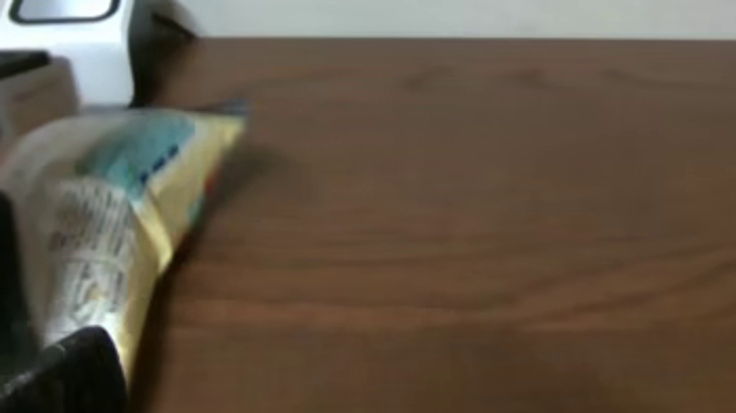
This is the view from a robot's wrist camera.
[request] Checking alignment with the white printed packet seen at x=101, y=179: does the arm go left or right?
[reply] left
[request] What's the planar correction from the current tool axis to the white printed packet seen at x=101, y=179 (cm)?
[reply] left: 16.3cm; down: 7.4cm
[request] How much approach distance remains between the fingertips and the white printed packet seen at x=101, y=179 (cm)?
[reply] 19.9cm
